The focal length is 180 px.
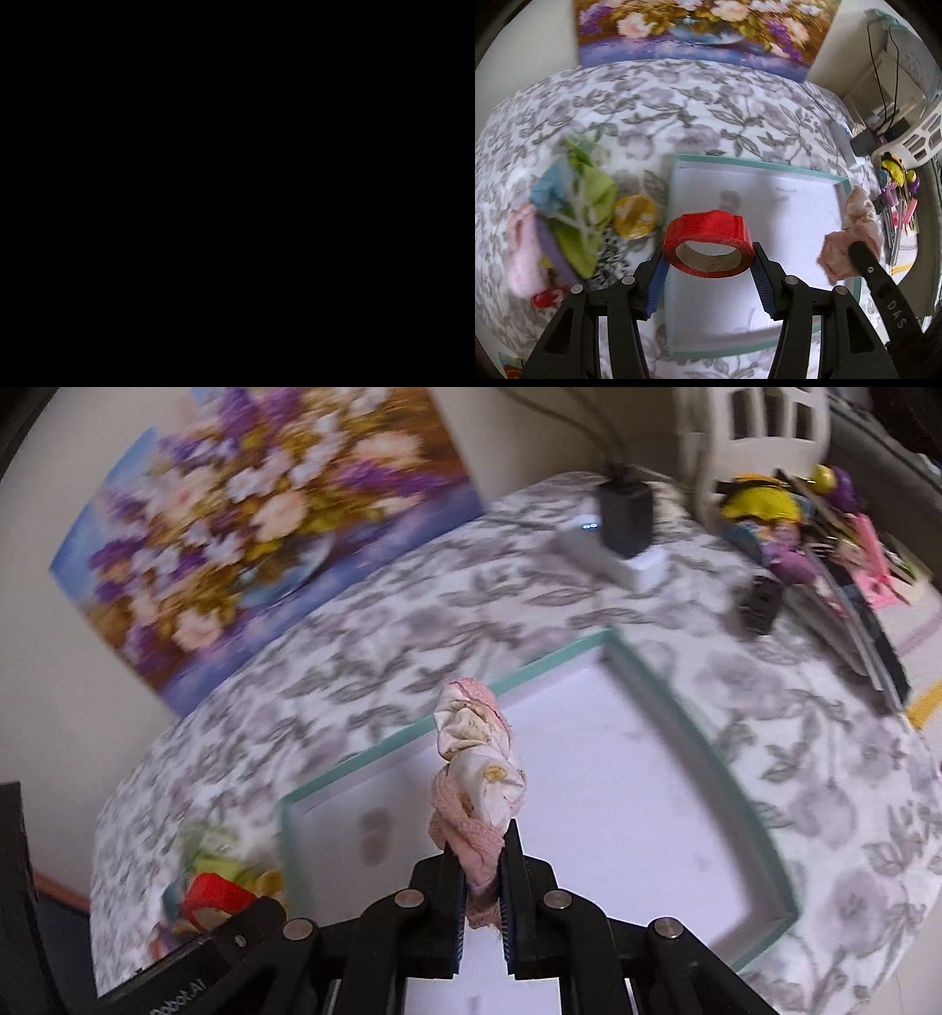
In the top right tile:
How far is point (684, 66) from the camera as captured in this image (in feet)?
1.023

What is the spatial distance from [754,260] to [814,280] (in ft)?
0.610

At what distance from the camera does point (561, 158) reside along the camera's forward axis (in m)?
0.158

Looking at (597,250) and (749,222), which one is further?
(749,222)

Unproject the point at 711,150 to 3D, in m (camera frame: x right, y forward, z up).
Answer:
(0.005, 0.249, 0.070)

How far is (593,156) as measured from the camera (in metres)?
0.177

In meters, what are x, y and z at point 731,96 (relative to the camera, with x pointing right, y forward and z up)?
(0.044, 0.295, 0.195)

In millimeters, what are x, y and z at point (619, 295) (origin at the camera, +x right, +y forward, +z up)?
(-37, 61, -40)

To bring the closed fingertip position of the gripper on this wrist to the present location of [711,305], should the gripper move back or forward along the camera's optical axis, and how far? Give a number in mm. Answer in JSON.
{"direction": "forward", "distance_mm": 53}

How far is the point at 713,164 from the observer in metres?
0.223

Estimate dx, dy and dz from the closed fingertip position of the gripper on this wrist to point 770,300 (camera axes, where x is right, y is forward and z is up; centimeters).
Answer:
(2.9, -6.1, -1.1)

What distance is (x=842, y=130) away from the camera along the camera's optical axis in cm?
30.0

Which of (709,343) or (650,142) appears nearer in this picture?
(709,343)

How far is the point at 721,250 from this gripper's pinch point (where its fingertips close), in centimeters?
8.1

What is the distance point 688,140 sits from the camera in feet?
0.815

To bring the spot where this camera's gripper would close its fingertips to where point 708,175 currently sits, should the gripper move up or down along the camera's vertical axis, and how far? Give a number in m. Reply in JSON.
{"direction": "up", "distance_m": 0.067}

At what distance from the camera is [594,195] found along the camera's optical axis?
16.2 cm

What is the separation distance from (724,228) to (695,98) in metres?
0.270

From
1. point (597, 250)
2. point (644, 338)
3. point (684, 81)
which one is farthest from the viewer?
point (684, 81)

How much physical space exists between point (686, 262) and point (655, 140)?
18.9 cm

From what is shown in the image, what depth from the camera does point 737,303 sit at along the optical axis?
18.8 cm

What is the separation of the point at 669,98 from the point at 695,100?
4.5 cm

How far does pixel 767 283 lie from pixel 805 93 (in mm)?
488

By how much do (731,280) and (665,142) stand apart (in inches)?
8.01

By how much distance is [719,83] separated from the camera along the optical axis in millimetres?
303

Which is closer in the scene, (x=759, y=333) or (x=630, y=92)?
(x=759, y=333)

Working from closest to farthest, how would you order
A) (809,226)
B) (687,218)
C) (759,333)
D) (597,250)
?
(687,218), (597,250), (759,333), (809,226)
